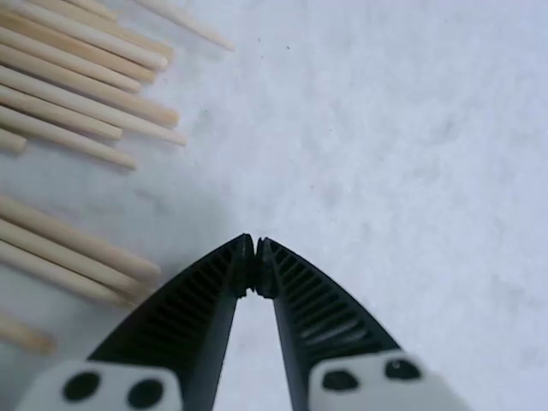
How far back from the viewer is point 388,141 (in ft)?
0.632

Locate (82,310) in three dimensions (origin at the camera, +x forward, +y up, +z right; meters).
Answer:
(0.143, -0.039, -0.074)

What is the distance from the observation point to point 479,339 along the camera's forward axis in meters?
0.191

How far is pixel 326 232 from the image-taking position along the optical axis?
17.6 cm

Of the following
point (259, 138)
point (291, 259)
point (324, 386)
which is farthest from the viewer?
point (259, 138)

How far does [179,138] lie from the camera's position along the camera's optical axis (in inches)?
6.33

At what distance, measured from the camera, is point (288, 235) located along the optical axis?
171mm

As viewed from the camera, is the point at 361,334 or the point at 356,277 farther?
the point at 356,277

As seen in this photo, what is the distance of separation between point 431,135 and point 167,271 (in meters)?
0.145

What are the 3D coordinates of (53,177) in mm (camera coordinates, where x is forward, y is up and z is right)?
(147, 11, -87)

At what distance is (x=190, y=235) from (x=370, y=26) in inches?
5.32

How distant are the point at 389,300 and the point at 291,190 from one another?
69mm

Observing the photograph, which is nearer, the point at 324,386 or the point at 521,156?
the point at 324,386

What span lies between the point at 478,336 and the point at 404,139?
0.342 feet

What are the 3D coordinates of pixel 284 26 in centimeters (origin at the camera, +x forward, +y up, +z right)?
(18.3, 8.4, 0.1)

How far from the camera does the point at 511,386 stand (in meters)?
0.192

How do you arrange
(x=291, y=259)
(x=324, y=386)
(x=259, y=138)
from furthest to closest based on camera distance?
1. (x=259, y=138)
2. (x=291, y=259)
3. (x=324, y=386)

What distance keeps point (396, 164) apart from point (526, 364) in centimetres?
12.1

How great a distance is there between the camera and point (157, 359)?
0.086 meters

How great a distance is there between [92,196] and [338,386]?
0.389ft

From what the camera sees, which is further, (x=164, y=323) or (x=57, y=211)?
(x=57, y=211)

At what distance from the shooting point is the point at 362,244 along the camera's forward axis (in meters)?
0.181

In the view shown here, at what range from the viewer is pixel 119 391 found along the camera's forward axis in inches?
2.93
